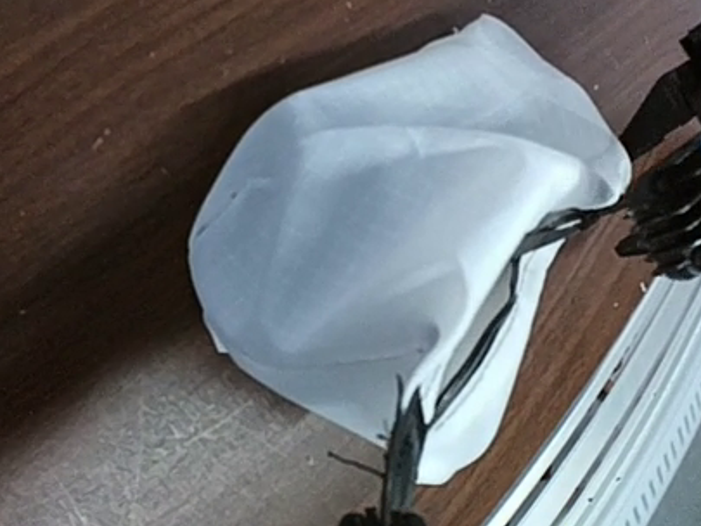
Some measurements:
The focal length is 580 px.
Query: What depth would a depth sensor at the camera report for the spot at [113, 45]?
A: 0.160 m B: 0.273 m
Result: A
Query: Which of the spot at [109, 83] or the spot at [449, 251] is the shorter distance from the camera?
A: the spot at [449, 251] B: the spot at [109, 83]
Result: A
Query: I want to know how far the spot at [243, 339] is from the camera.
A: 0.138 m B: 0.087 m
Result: A
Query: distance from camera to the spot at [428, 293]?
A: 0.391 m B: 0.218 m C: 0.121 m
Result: C
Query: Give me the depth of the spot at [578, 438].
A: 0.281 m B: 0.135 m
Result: A
